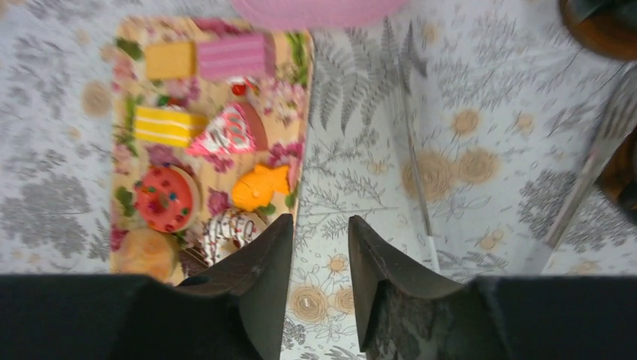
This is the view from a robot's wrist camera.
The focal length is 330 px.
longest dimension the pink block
2.7 inches
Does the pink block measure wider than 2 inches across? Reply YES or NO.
NO
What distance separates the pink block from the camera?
11.1 inches
